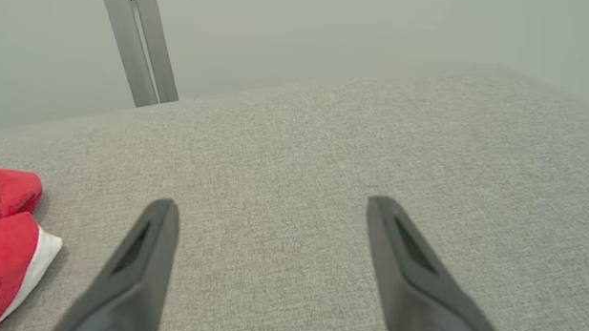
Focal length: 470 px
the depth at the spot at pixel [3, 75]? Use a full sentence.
The spot at pixel [3, 75] has a depth from the camera of 70.4 cm.
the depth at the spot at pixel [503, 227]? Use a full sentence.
The spot at pixel [503, 227] has a depth from the camera of 27.8 cm.
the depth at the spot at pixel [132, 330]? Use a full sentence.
The spot at pixel [132, 330] has a depth from the camera of 7.8 cm.
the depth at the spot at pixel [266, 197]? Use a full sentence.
The spot at pixel [266, 197] has a depth from the camera of 30.7 cm.
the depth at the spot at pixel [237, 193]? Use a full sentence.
The spot at pixel [237, 193] has a depth from the camera of 31.4 cm.
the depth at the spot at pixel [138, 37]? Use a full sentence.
The spot at pixel [138, 37] has a depth from the camera of 72.1 cm.
